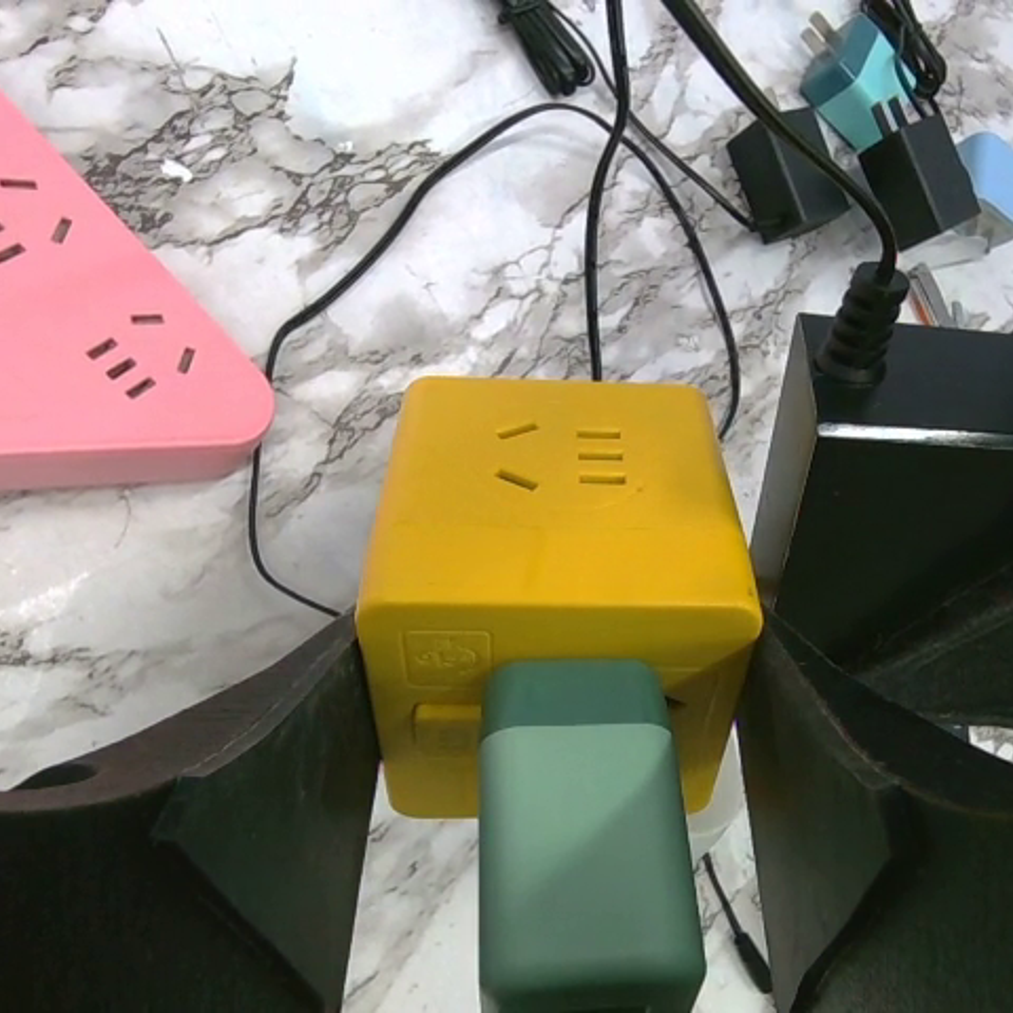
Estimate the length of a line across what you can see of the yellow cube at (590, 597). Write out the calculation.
Physical span ≈ 5.6 cm
Edges: (359, 597), (756, 597)
Apparent span = 756 - 359 = 397 px
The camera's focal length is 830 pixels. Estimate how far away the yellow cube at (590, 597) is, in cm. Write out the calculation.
Distance from the camera = focal length * physical span / apparent span = 830 * 5.6 / 397 = 11.7 cm
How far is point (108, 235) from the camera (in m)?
0.21
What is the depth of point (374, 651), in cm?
11.8
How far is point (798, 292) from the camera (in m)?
0.38
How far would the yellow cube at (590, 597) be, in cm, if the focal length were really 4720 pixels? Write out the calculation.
Distance from the camera = focal length * physical span / apparent span = 4720 * 5.6 / 397 = 66.6 cm
